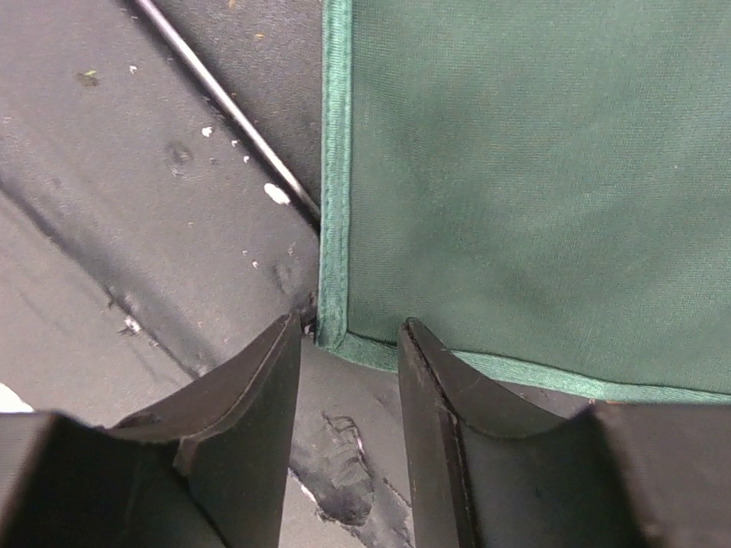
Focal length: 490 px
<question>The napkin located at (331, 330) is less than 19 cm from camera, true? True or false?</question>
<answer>True.</answer>
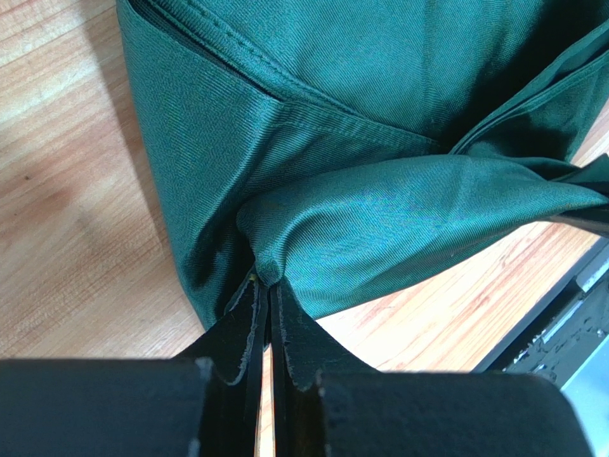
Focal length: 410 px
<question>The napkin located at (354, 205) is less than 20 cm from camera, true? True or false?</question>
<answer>True.</answer>
